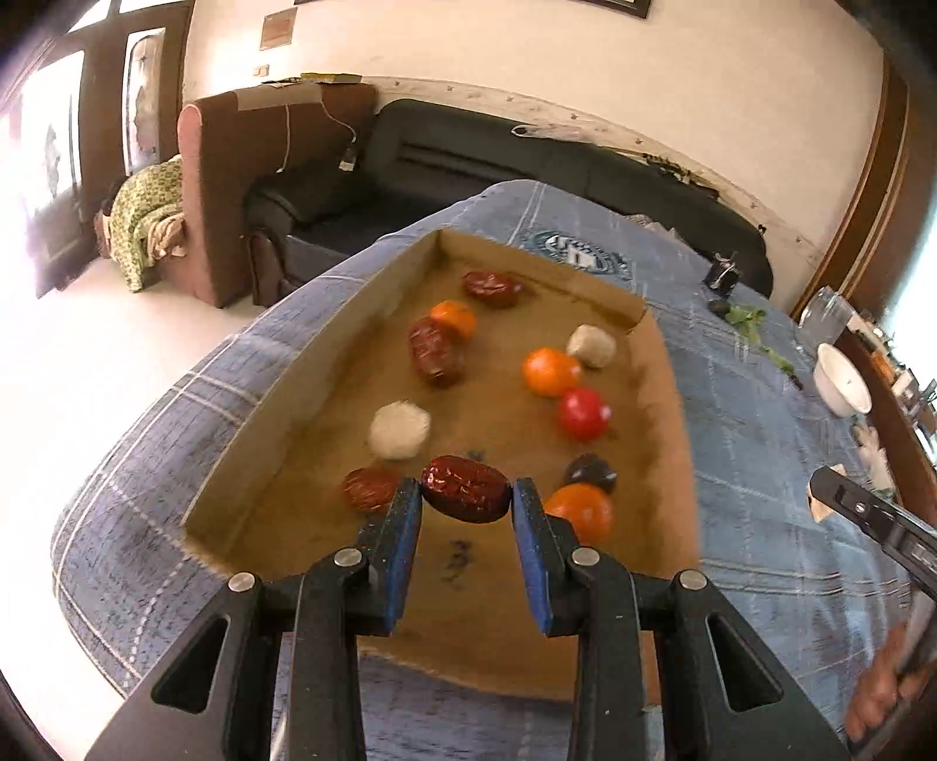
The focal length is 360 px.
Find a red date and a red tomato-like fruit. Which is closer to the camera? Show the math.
Red date: at (465, 489), depth ~ 11.4 cm
Red tomato-like fruit: at (581, 413), depth ~ 19.1 cm
Compare the depths: 11.4 < 19.1
Closer: red date
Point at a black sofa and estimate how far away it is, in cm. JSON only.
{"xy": [527, 164], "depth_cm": 116.1}
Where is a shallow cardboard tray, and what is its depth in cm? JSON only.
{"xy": [667, 410], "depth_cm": 20.6}
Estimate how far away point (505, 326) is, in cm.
26.6
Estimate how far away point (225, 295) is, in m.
1.251
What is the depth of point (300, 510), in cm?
14.4
